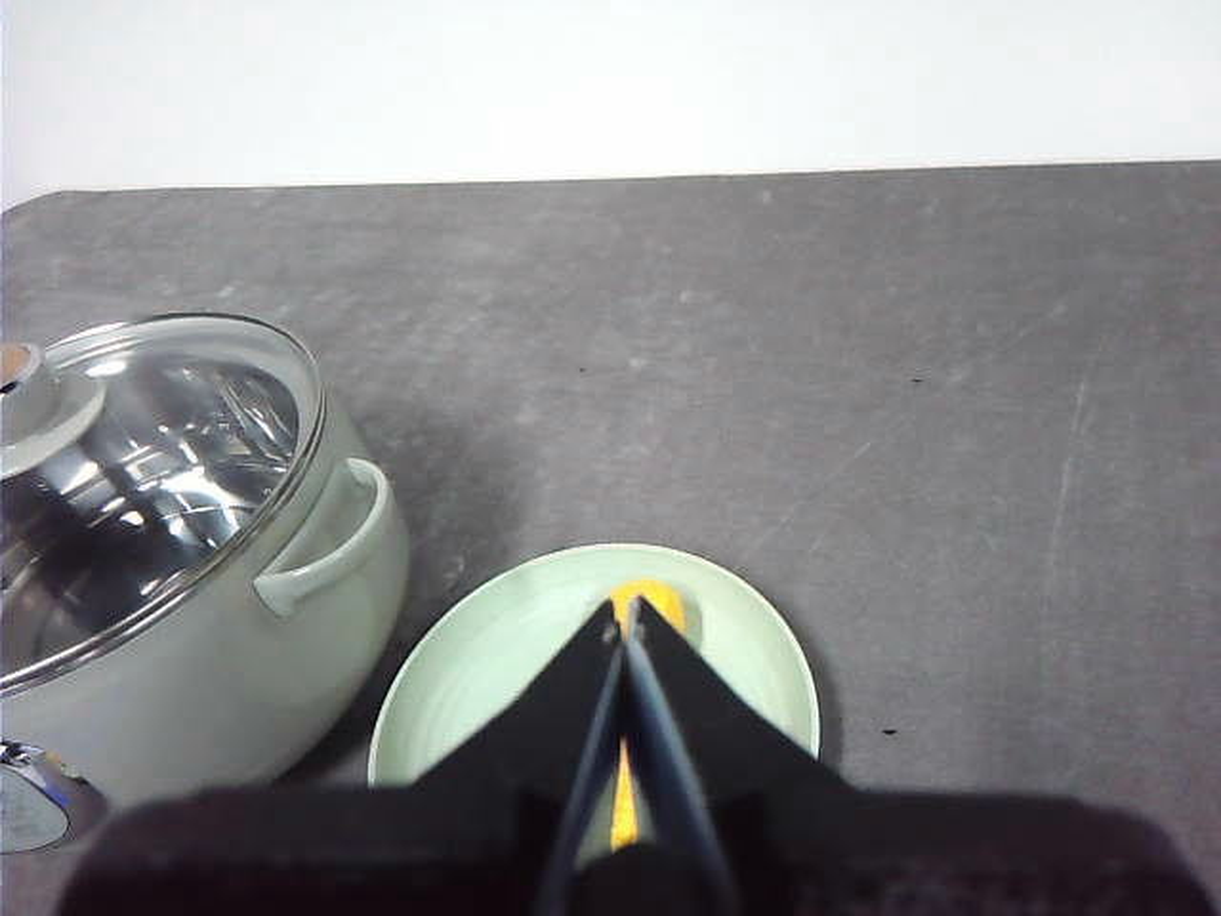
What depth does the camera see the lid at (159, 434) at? 0.475m
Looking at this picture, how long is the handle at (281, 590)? 0.071m
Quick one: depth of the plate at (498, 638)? 0.437m
